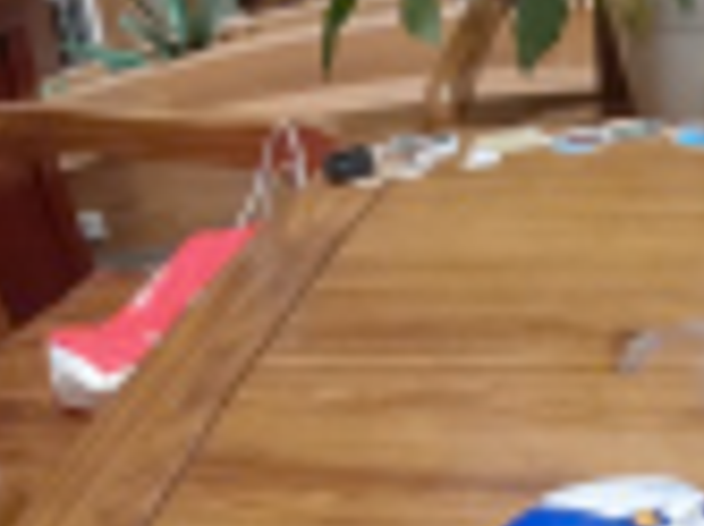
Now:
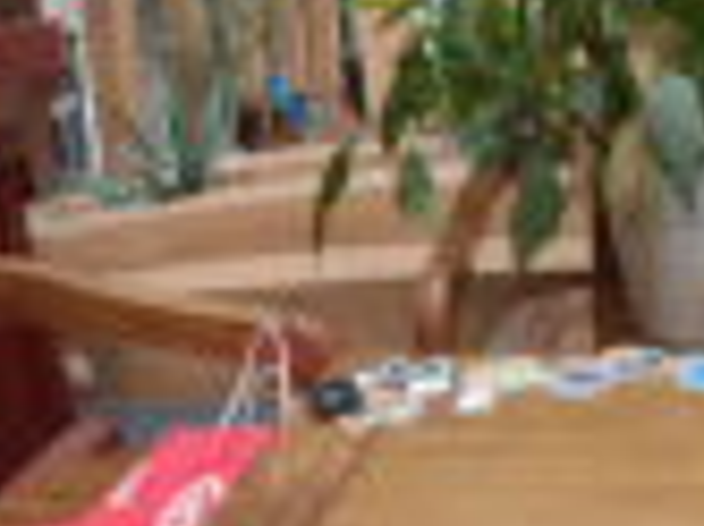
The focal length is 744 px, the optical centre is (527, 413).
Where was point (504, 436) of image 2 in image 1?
[510, 184]
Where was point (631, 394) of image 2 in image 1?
[630, 151]
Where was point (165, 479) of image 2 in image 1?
[185, 280]
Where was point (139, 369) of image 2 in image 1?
[154, 214]
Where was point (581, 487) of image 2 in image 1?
[582, 216]
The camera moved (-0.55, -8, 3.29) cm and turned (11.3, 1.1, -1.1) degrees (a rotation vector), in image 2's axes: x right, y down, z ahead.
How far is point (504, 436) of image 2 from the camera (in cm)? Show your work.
Same point in image 1: (510, 184)
Lens distortion: too large to triangulate
Estimated depth ≈ 52.8 cm
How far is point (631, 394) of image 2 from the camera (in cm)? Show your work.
Same point in image 1: (630, 151)
Lens distortion: too large to triangulate
Estimated depth ≈ 57.9 cm
